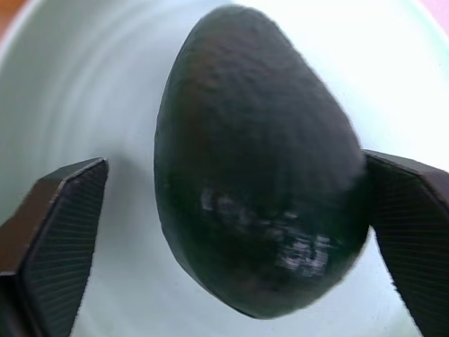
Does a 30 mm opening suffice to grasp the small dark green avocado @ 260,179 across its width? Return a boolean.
False

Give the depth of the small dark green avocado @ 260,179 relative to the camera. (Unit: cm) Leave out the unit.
7.3

